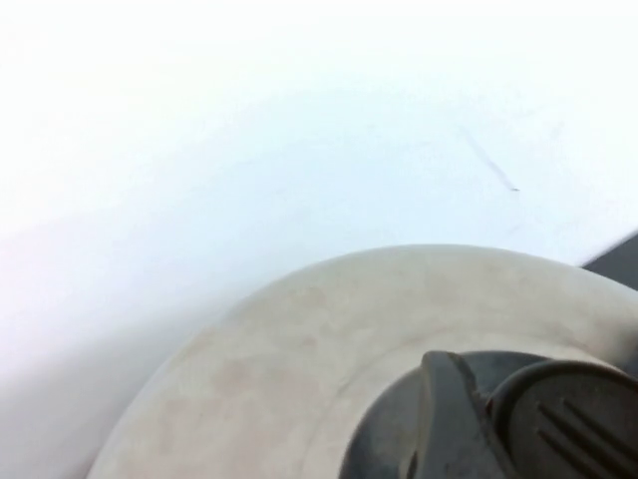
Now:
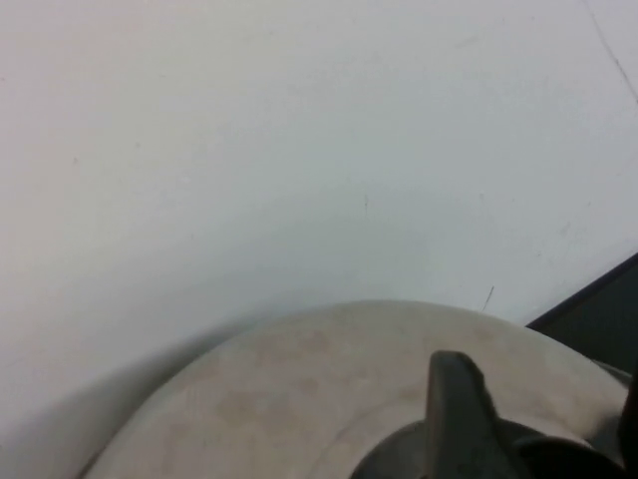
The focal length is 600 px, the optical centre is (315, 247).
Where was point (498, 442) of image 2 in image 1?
on the gripper
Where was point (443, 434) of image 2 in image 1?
on the gripper
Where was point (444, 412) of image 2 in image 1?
on the gripper
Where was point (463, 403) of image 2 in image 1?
on the gripper
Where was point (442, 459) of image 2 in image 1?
on the gripper
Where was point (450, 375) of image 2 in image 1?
on the gripper
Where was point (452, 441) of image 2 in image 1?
on the gripper
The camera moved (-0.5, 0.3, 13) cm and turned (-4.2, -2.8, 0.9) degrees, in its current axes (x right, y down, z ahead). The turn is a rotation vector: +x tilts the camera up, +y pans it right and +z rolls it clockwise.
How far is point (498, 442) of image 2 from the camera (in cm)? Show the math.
In image 1: it moves with the camera, so can't triangulate
Estimated depth: about 7.9 cm
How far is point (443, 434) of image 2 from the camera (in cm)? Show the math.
In image 1: it moves with the camera, so can't triangulate
Estimated depth: about 8.0 cm
